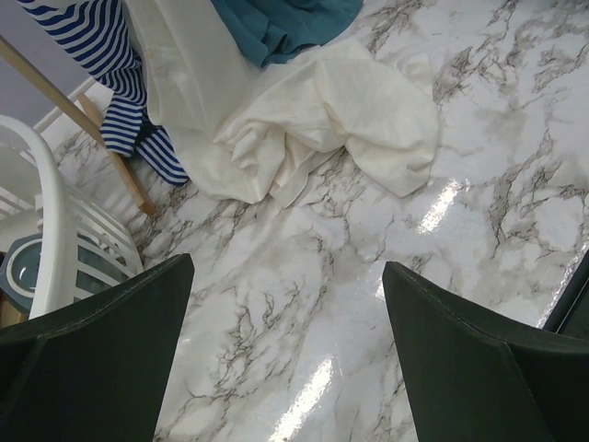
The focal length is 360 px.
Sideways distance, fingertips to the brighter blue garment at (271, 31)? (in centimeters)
left by 2.8
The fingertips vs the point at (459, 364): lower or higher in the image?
higher
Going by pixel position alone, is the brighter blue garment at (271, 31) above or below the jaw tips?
above
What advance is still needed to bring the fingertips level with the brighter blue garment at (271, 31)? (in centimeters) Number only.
42.4
